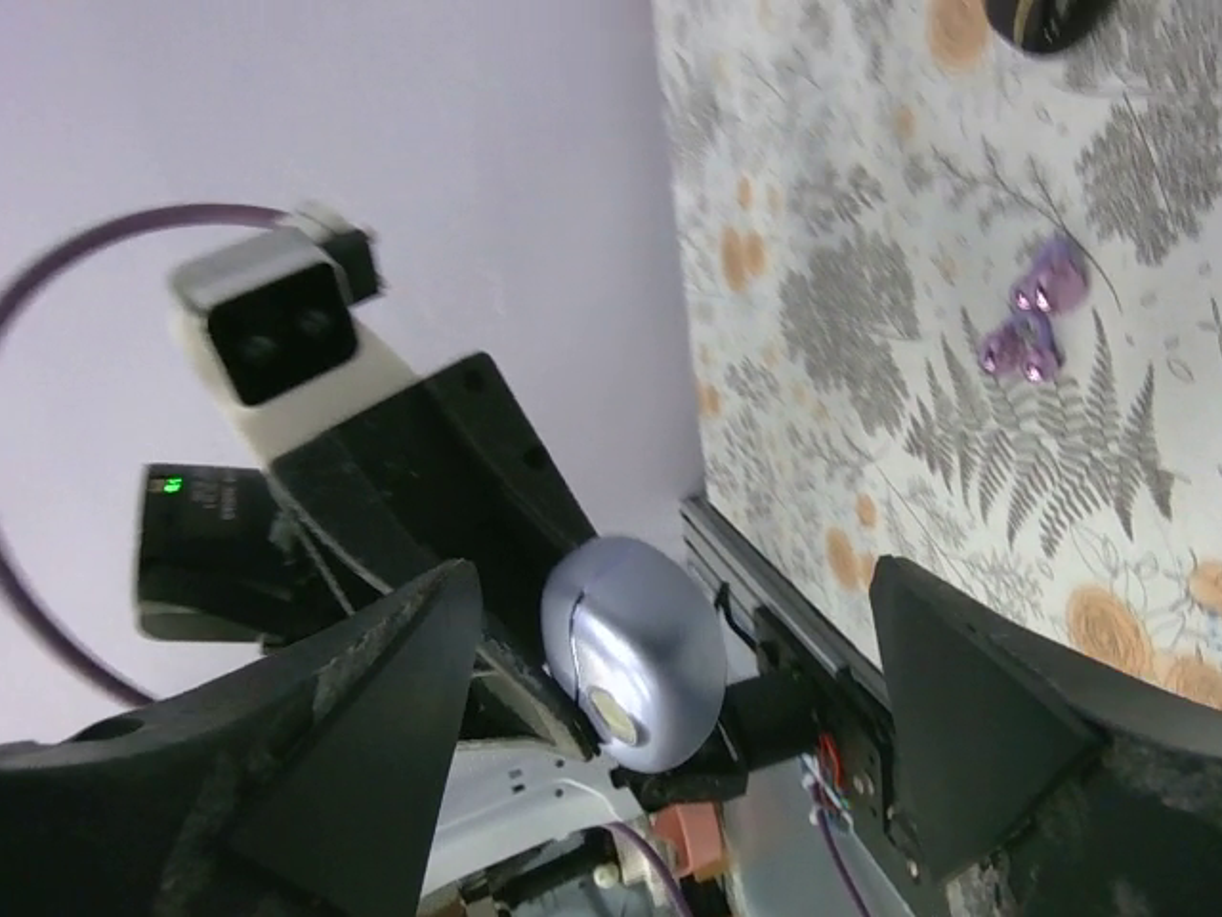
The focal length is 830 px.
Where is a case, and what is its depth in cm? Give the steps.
Position in the image: (632, 654)
Edge pixels: (575, 551), (702, 744)
Apparent span = √((702 - 575)² + (744 - 551)²) = 231 px
True span ≈ 5.1 cm
Distance = focal length × true span / apparent span = 830 × 5.1 / 231 = 18.3 cm
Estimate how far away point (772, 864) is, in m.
0.826
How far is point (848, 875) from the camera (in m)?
0.597
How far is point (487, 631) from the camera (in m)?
0.210
